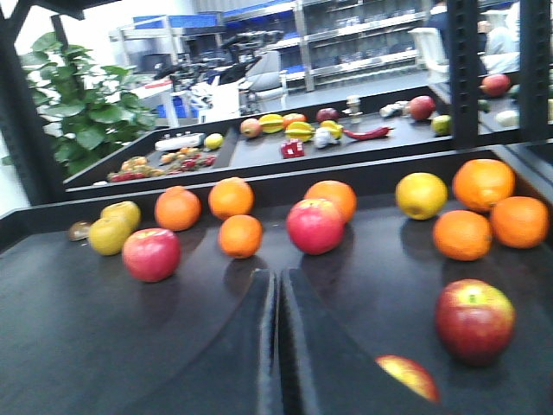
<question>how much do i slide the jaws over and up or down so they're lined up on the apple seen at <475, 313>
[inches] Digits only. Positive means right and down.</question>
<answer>7.7, 7.3</answer>
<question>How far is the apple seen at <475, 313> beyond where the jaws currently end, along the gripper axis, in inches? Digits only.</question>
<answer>9.6</answer>
